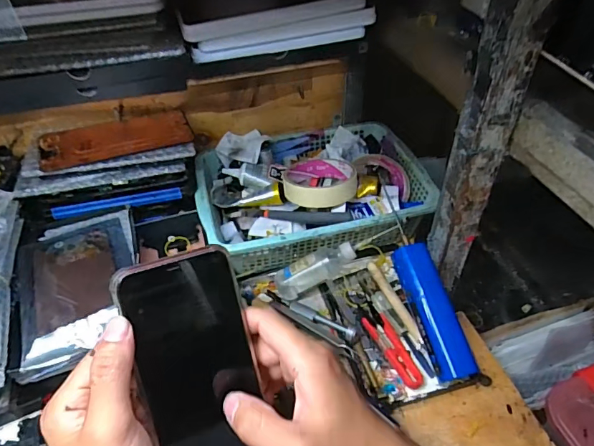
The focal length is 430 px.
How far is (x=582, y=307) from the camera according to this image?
21.68 inches

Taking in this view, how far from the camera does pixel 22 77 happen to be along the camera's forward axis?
1.240 feet

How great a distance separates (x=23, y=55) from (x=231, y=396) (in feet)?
1.150

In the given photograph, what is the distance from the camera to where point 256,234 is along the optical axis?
0.515 metres

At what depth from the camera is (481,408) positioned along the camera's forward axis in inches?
15.31

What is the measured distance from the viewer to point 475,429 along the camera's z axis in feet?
1.228

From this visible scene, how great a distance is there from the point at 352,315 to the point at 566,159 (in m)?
0.250

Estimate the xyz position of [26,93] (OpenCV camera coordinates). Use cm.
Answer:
(-24.4, -11.7, 38.8)

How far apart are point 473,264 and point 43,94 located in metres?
0.635

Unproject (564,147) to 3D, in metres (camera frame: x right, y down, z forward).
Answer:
(0.179, -0.051, 0.291)

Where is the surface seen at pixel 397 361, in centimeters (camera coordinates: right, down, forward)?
(9.6, 13.3, 41.4)

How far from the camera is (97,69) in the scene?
15.16 inches

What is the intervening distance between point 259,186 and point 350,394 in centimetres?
31.2

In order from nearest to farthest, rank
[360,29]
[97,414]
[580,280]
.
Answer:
[97,414] → [360,29] → [580,280]

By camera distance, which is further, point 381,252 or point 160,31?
point 381,252

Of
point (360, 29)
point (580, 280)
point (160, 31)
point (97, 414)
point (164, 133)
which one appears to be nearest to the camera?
point (97, 414)

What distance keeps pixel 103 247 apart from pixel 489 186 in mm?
368

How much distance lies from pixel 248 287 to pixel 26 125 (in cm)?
31.3

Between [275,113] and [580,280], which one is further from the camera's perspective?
[580,280]

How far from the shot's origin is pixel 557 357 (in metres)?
0.490

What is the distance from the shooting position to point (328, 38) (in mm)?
441

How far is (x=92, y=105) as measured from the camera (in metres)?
0.496

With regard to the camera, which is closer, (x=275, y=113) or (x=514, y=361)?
(x=514, y=361)
